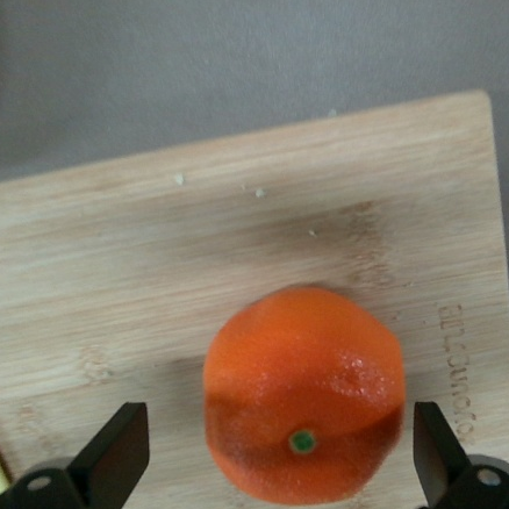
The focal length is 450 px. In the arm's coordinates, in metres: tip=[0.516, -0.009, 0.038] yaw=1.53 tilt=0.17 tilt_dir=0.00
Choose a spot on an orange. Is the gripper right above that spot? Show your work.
Orange: pixel (305, 375)
Where the gripper would land: (282, 412)
Offset right in the image ≈ 0.009 m
Offset up in the image ≈ 0.027 m
Image right, in the arm's axes = (cos(yaw), sin(yaw)) = (cos(1.53), sin(1.53)) = (0.041, 0.999)
Image up, in the arm's axes = (-sin(yaw), cos(yaw)) = (-0.999, 0.041)
Move = offset right · image right + offset up · image up = 0.009 · (0.041, 0.999) + 0.027 · (-0.999, 0.041) = (-0.027, 0.010) m
Target = tip + move = (0.516, -0.009) + (-0.027, 0.010) = (0.489, 0.001) m
Distance to move = √((-0.027)² + 0.010²) = 0.029 m
Lined up (within 0.02 m)? 0.029 ≥ 0.02, so no
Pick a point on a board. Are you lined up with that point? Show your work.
Board: pixel (88, 280)
Where the gripper would land: (282, 412)
Offset right in the image ≈ -0.079 m
Offset up in the image ≈ 0.042 m
Image right, in the arm's axes = (cos(yaw), sin(yaw)) = (cos(1.53), sin(1.53)) = (0.041, 0.999)
Image up, in the arm's axes = (-sin(yaw), cos(yaw)) = (-0.999, 0.041)
Move = offset right · image right + offset up · image up = -0.079 · (0.041, 0.999) + 0.042 · (-0.999, 0.041) = (-0.045, -0.077) m
Target = tip + move = (0.516, -0.009) + (-0.045, -0.077) = (0.471, -0.086) m
Distance to move = √((-0.045)² + (-0.077)²) = 0.089 m
Lined up (within 0.02 m)? 0.089 ≥ 0.02, so no
